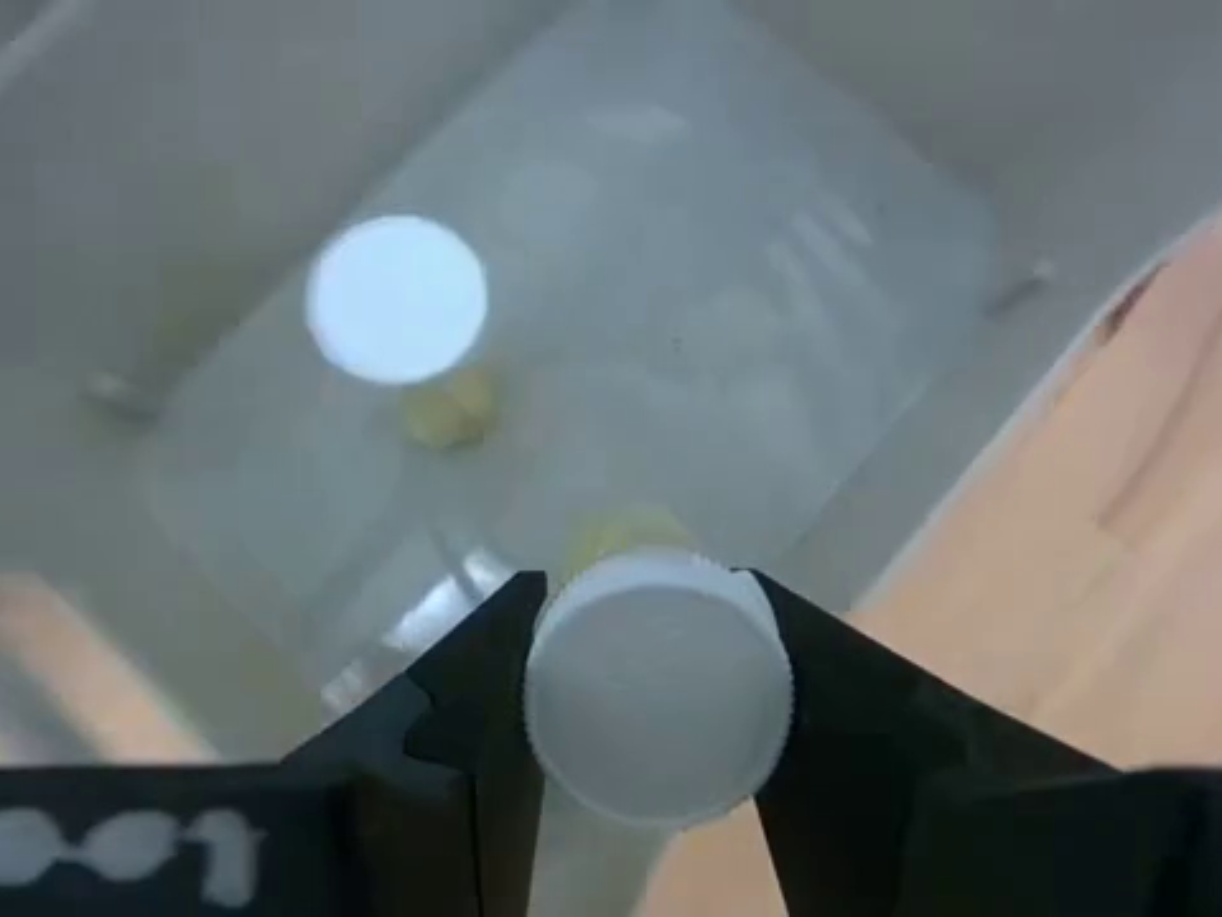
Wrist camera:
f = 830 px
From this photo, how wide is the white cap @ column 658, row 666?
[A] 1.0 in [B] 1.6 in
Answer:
A
